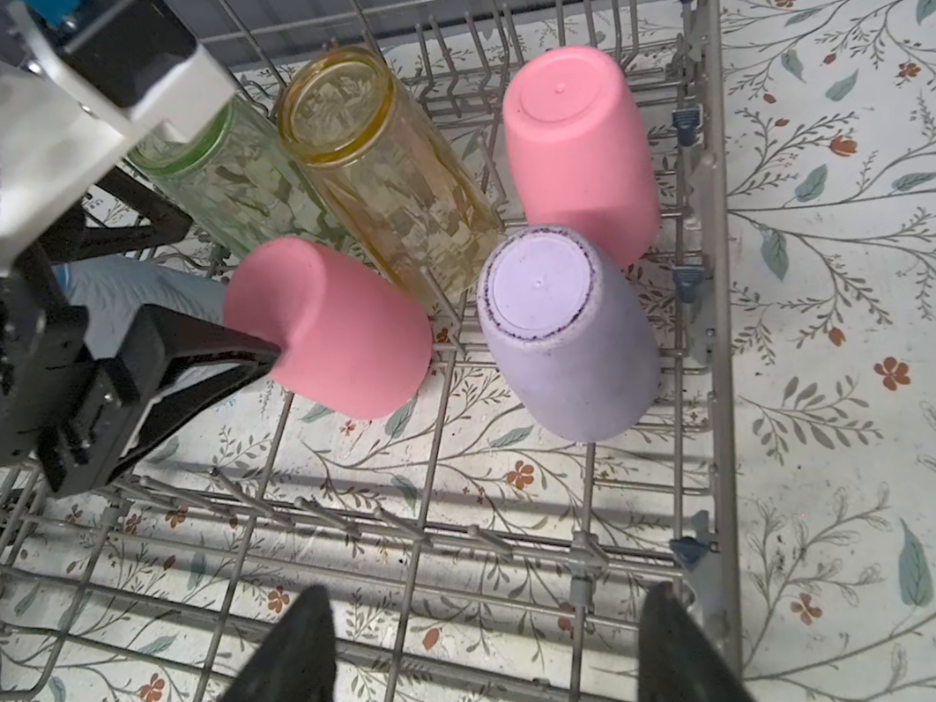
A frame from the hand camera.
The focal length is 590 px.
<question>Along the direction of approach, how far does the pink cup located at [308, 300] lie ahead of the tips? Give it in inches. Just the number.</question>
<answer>7.0</answer>
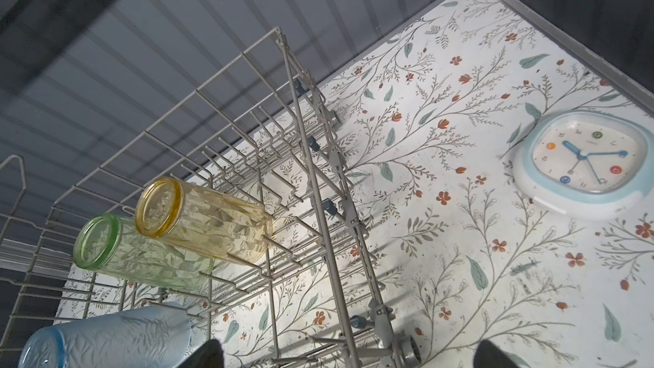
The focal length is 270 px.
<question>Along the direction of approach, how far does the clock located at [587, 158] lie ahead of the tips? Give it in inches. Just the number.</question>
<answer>7.1</answer>
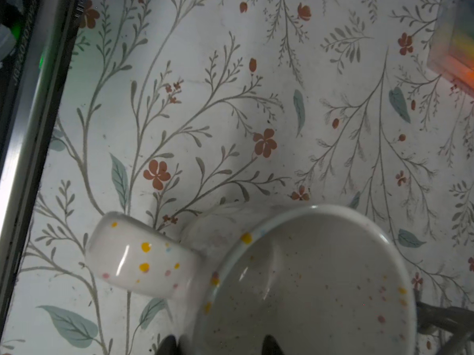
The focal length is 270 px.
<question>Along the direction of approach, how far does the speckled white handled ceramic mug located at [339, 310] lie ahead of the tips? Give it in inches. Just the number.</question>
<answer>1.2</answer>
